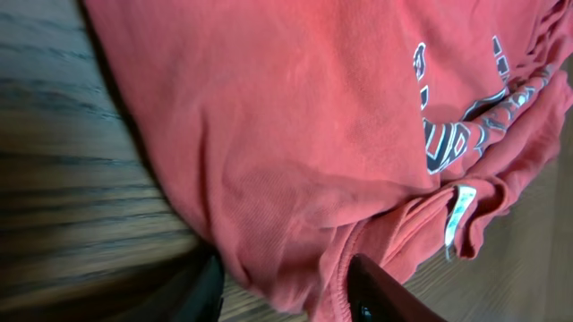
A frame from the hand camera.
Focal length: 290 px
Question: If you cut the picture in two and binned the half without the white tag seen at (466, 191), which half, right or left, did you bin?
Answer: Left.

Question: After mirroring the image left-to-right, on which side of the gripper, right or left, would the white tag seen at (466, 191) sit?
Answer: Left.

